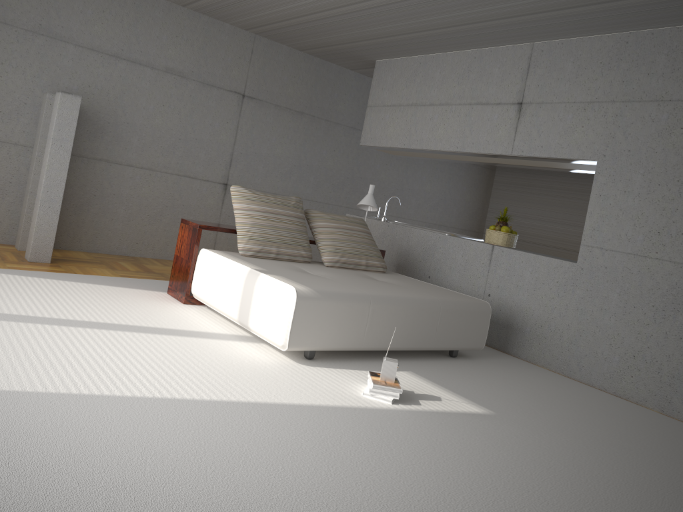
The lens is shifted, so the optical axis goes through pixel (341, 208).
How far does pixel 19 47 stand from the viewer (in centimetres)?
627

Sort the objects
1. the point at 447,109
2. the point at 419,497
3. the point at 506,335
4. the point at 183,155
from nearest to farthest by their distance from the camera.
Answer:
the point at 419,497 < the point at 506,335 < the point at 447,109 < the point at 183,155

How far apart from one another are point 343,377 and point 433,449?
3.43ft

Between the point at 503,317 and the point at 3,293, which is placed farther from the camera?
the point at 503,317

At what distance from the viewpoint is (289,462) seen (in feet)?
8.34

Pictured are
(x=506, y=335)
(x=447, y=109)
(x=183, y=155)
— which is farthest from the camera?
(x=183, y=155)

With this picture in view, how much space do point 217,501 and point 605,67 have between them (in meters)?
4.96

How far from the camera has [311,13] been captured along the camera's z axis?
6528mm

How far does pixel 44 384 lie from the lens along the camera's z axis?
9.39 feet

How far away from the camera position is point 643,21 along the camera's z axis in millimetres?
4991

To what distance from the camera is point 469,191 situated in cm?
1090

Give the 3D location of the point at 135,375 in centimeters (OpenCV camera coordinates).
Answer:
(-113, 91, 323)

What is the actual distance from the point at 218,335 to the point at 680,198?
3.80 meters

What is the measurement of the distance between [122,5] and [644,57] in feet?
18.2

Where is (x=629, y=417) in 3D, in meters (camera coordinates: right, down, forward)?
(2.11, 1.53, 4.32)

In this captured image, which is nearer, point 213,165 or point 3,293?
point 3,293

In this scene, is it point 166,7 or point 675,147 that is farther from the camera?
point 166,7

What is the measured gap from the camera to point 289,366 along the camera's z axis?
394 cm

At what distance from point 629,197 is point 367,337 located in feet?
8.57

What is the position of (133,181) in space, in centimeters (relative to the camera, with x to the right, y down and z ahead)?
(-253, -34, 716)

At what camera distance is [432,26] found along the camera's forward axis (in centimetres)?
618

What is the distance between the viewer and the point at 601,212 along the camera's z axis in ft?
17.2

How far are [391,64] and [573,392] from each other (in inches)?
186
